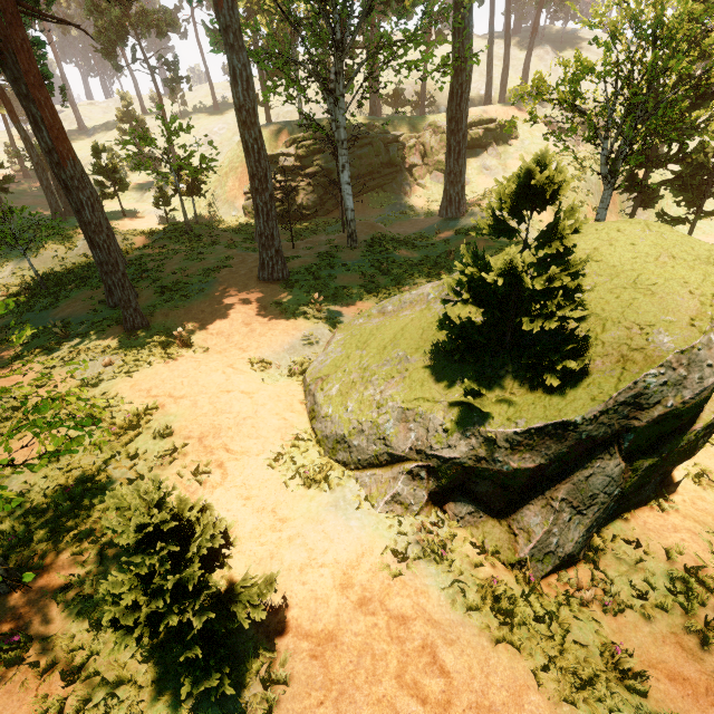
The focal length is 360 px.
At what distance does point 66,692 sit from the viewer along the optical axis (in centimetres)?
524

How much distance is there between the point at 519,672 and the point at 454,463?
319 centimetres

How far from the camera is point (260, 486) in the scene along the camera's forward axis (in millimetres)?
8469

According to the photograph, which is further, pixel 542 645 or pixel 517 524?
pixel 517 524

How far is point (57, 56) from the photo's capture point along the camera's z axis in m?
65.2

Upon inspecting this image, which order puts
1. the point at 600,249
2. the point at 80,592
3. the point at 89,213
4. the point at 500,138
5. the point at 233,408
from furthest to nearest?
the point at 500,138
the point at 89,213
the point at 233,408
the point at 600,249
the point at 80,592

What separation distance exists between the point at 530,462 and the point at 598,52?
90533 millimetres

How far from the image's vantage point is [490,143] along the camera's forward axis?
120ft

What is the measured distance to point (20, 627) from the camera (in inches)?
232

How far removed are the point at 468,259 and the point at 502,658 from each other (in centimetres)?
679

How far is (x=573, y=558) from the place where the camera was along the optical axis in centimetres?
693

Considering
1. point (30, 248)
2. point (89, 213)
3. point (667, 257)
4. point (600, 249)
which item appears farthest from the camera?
point (30, 248)

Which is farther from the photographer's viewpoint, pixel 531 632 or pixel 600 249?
pixel 600 249

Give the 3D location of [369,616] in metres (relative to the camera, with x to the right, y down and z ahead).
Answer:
(0.22, 4.36, 6.00)

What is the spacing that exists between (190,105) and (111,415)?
86297 millimetres

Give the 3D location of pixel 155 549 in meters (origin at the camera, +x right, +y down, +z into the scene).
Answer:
(-2.29, 2.19, 4.06)

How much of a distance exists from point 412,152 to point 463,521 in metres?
37.4

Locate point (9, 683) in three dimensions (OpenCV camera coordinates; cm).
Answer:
(-518, 486, 532)

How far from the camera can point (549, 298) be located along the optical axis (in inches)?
250

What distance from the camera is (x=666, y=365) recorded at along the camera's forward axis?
6035mm

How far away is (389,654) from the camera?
5.55 m

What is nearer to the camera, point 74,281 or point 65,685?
point 65,685

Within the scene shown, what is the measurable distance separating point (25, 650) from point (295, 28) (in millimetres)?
23927
